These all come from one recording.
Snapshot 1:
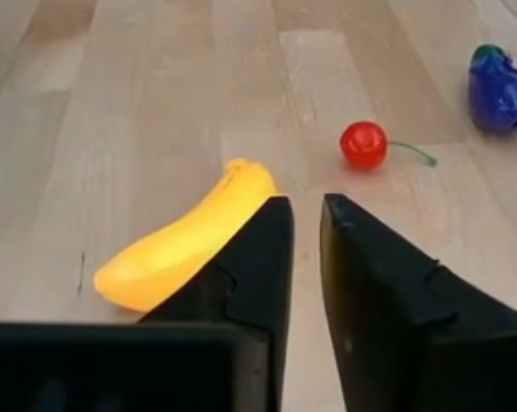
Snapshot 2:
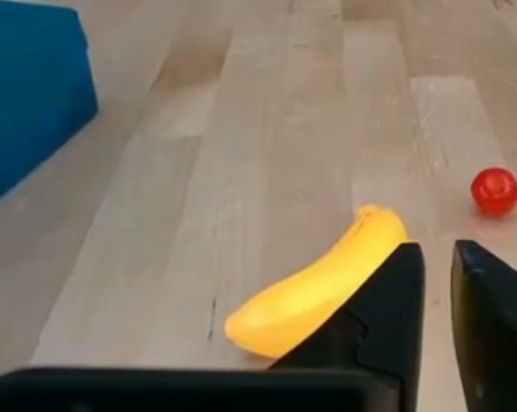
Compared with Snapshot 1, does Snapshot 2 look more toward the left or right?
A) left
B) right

A

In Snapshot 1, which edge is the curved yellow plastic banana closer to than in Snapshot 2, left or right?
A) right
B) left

B

